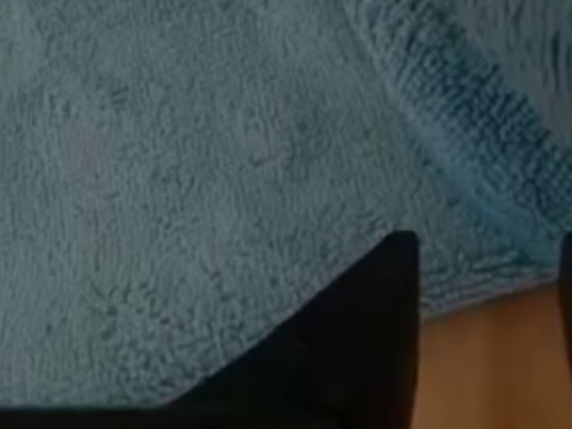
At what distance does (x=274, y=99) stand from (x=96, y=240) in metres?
0.05

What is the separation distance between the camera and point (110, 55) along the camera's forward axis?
0.18 m

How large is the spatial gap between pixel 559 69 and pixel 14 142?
5.06 inches

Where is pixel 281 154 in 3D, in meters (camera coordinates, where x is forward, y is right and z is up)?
(0.156, 0.000, 0.013)

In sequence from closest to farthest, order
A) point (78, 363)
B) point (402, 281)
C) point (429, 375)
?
point (402, 281) < point (429, 375) < point (78, 363)

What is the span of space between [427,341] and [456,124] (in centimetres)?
4.1

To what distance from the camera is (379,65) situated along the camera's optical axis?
0.492 ft

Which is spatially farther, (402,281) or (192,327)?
(192,327)

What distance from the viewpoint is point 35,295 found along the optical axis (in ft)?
0.54

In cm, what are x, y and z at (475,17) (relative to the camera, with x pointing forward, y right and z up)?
(10.2, 2.7, 2.8)

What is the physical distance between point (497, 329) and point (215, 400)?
8.2 cm

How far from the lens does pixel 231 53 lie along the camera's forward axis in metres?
0.17

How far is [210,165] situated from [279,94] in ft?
0.07

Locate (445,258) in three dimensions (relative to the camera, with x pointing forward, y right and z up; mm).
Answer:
(138, 30, -8)

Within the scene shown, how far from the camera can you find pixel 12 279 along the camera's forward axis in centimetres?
16.8

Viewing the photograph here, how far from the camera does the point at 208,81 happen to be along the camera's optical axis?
0.17 m

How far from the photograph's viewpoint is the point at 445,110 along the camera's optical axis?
0.14 meters

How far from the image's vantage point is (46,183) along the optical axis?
0.568ft

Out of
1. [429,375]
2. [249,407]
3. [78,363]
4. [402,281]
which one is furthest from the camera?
[78,363]

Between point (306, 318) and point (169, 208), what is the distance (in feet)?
0.28

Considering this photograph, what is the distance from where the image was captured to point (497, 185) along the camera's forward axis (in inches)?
5.25

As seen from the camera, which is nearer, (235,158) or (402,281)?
(402,281)
